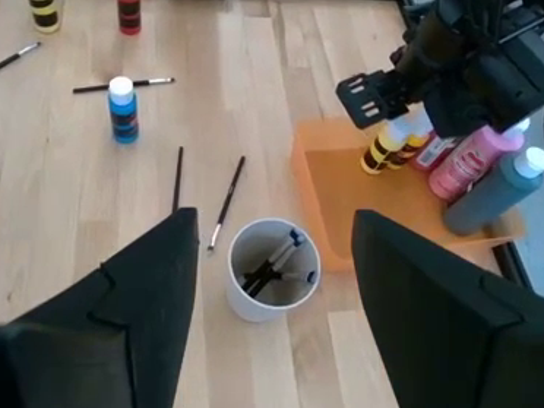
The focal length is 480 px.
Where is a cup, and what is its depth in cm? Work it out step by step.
Location: (262, 234)
Opposite edges: (273, 218), (273, 318)
Apparent size = 318 - 218 = 100 px
Actual size: about 9.1 cm
Distance = focal length * actual size / apparent size = 480 * 9.1 / 100 = 43.7 cm
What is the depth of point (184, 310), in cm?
9.0
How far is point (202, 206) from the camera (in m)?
0.589
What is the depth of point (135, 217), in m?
0.569
